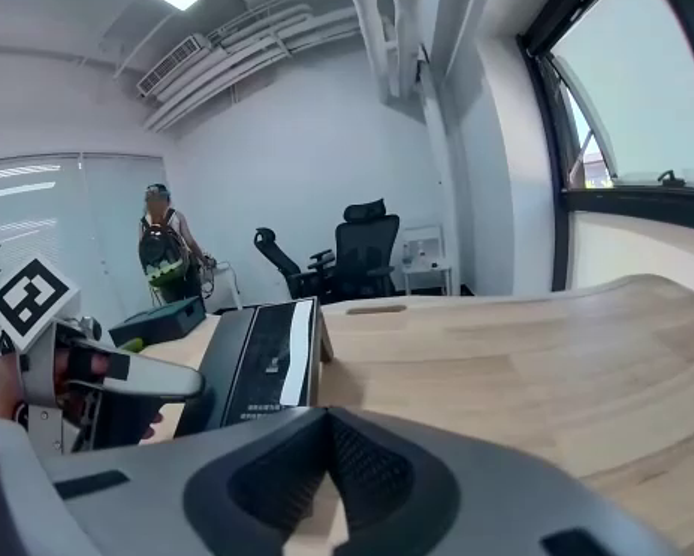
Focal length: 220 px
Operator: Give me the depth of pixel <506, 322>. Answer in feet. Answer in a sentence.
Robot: Pixel <506, 322> sits 1.0 feet from the camera.
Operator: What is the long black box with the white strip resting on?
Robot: The wooden table
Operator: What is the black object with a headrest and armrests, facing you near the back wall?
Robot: An office chair
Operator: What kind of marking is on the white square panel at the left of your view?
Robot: A black-and-white square fiducial marker pattern
